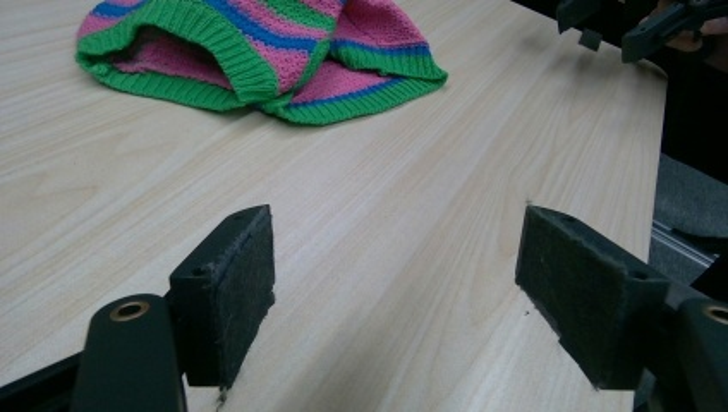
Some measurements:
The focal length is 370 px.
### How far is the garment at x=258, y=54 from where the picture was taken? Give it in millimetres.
211 millimetres

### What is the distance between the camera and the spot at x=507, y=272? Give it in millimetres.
180 millimetres

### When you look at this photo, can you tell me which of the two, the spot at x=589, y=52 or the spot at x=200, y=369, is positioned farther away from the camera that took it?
the spot at x=589, y=52

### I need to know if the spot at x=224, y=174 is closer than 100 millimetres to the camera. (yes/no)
no

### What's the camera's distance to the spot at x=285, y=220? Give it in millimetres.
175 millimetres

